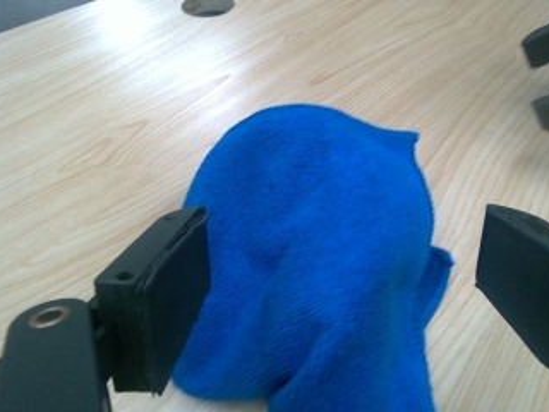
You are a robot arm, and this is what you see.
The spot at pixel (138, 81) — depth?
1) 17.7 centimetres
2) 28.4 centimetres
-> 2) 28.4 centimetres
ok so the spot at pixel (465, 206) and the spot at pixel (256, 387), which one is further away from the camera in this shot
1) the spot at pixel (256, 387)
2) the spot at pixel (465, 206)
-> 2) the spot at pixel (465, 206)
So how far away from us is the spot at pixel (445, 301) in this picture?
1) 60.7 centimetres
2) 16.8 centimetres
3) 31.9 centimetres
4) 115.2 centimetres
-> 2) 16.8 centimetres
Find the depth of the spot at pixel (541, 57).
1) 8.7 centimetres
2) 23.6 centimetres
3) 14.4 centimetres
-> 2) 23.6 centimetres
